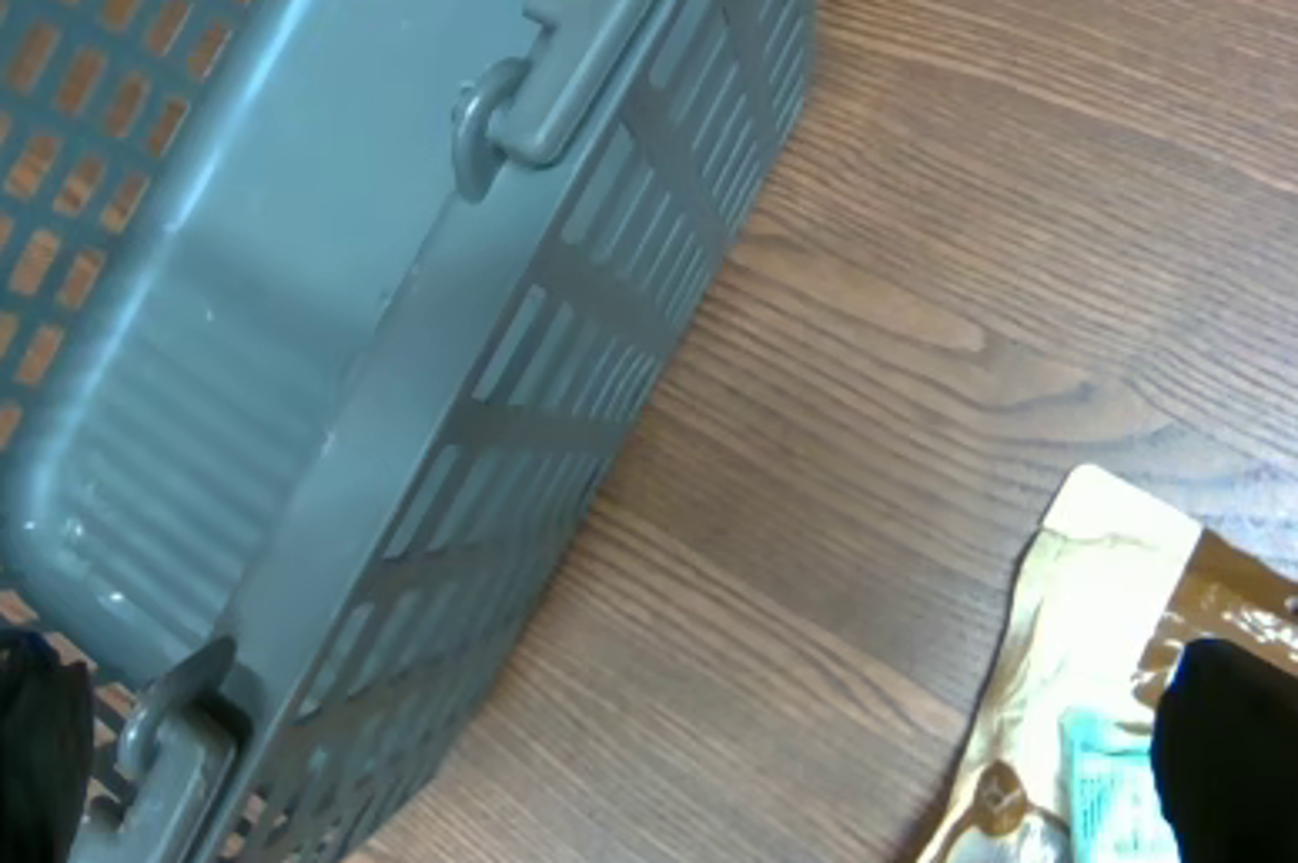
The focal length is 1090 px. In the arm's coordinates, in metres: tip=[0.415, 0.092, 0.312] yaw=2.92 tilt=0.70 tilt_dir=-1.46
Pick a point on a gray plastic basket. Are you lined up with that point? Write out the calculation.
Gray plastic basket: pixel (162, 71)
Going straight down, the gripper lands at: (815, 576)
Offset right in the image: about -0.249 m
Offset up in the image: about 0.193 m
Image right, in the arm's axes = (cos(yaw), sin(yaw)) = (cos(2.92), sin(2.92)) = (-0.976, 0.220)
Image up, in the arm's axes = (-sin(yaw), cos(yaw)) = (-0.220, -0.976)
Move = offset right * image right + offset up * image up = -0.249 * (-0.976, 0.220) + 0.193 * (-0.220, -0.976) = (0.201, -0.243) m
Goal = tip + move = (0.415, 0.092) + (0.201, -0.243) = (0.616, -0.151) m
Distance to move = sqrt(0.201^2 + (-0.243)^2) = 0.315 m
Lined up (within 0.02 m)? 0.315 >= 0.02, so no
